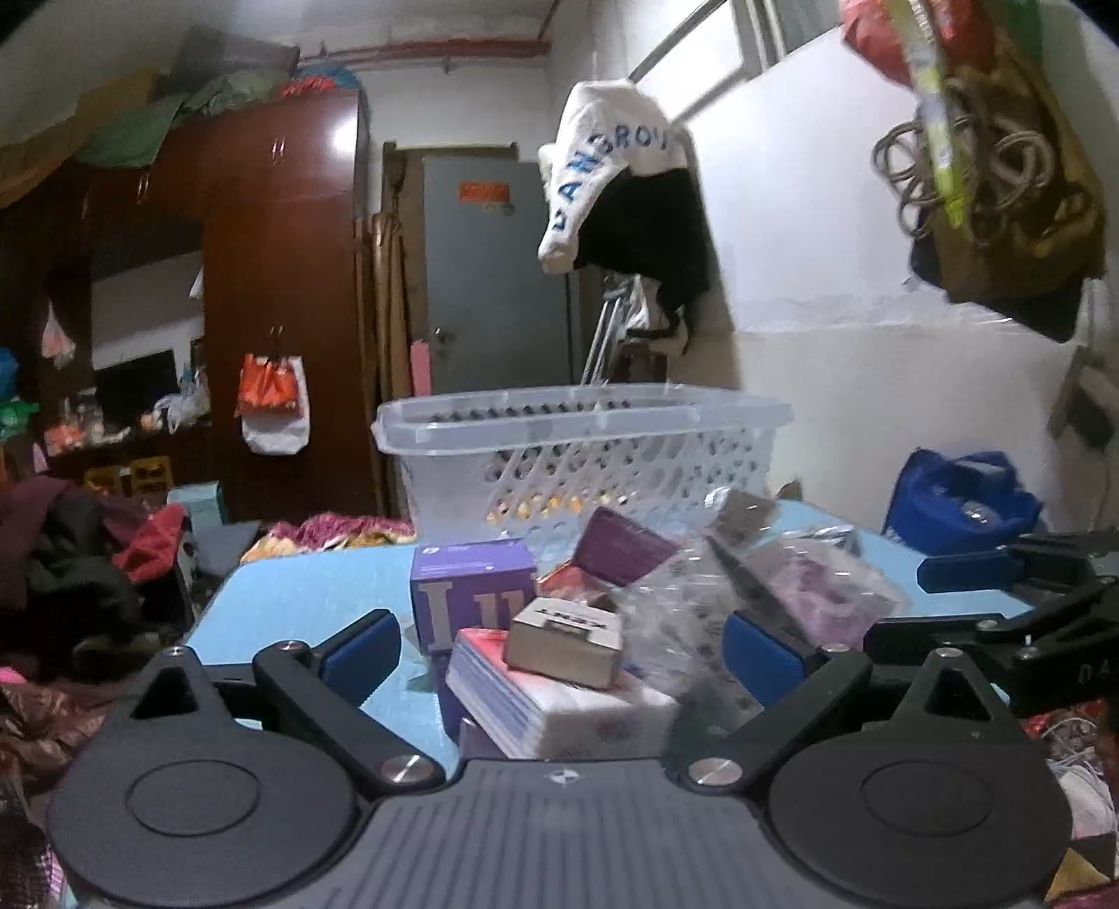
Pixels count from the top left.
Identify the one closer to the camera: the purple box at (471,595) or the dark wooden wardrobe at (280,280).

purple box

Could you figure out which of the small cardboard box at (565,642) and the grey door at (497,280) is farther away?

grey door

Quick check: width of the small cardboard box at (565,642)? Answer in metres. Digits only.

0.038

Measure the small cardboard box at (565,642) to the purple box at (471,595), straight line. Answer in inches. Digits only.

2.6

